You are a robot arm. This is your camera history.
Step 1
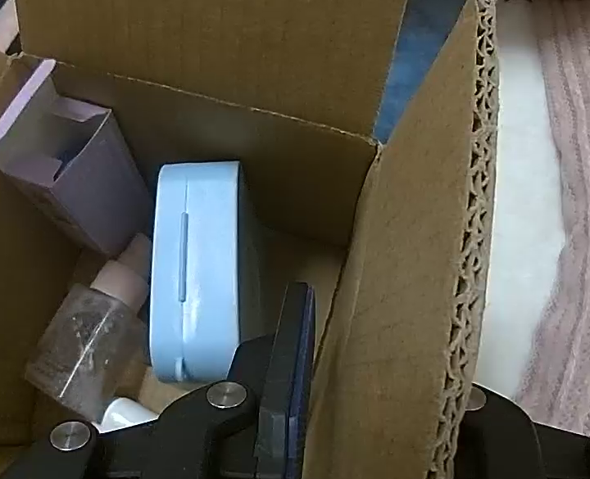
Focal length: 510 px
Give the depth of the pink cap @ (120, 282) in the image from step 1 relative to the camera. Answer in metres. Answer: 0.215 m.
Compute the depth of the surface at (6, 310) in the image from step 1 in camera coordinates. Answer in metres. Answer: 0.187 m.
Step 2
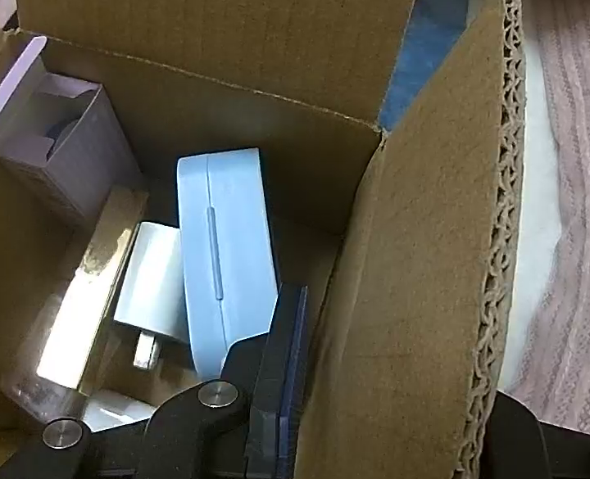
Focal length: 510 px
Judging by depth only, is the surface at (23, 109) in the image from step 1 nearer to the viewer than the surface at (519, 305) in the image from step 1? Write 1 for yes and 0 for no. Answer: 1
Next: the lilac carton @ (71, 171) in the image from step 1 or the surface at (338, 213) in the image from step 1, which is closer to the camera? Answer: The lilac carton @ (71, 171) in the image from step 1.
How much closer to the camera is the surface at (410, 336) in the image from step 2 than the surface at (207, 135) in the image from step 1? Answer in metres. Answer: 0.084 m.
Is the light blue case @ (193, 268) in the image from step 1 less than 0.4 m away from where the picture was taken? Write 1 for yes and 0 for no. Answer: 1
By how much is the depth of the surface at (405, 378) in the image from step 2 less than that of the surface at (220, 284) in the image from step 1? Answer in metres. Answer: 0.074 m.
